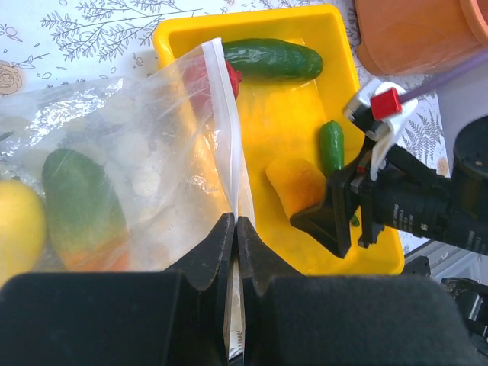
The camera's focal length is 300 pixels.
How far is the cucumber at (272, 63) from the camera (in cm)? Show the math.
True size ≈ 4.4 cm
Opposite edges: (272, 78), (273, 39)
Size in the image = √((273 - 272)² + (78 - 39)²) = 39 px
Distance from the camera = focal length · true size / size in the image = 300 · 4.4 / 39 = 33.8 cm
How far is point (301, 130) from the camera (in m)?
0.414
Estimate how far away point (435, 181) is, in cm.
25.0
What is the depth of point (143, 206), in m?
0.307
